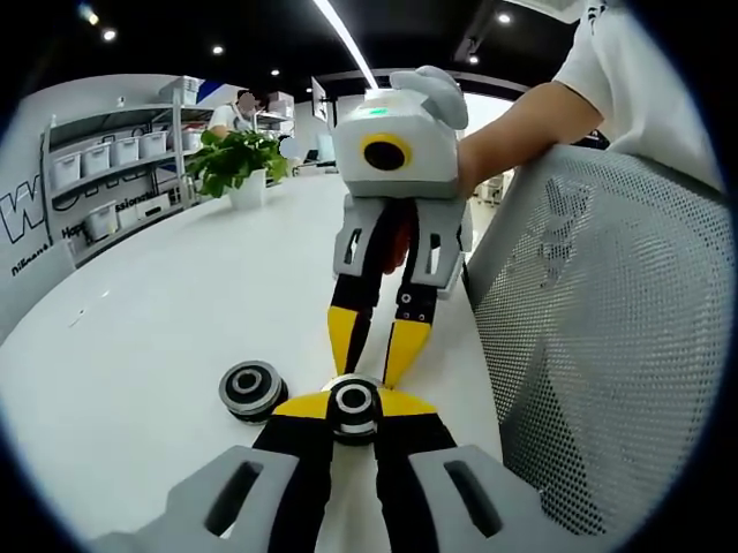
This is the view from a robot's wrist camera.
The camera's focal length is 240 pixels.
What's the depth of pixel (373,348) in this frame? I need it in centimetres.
18 centimeters.
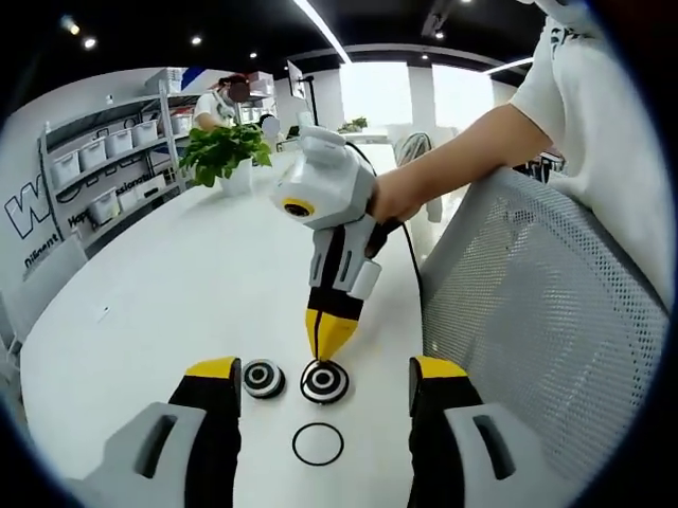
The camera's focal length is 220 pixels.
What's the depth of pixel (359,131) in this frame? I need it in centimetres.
368 centimeters.
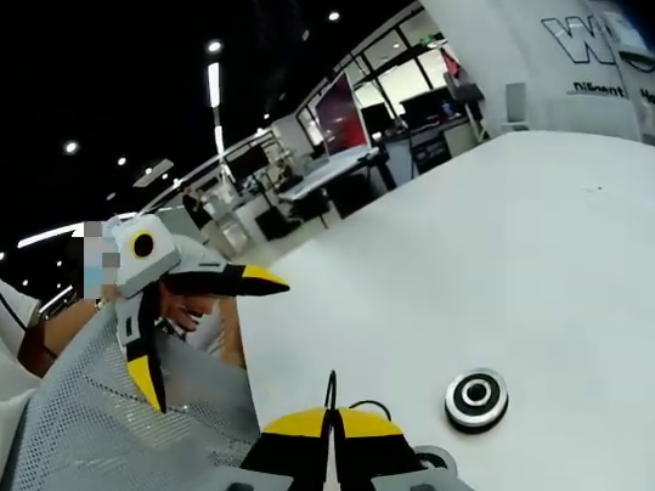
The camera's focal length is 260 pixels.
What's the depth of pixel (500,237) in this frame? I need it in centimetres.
28 centimeters.
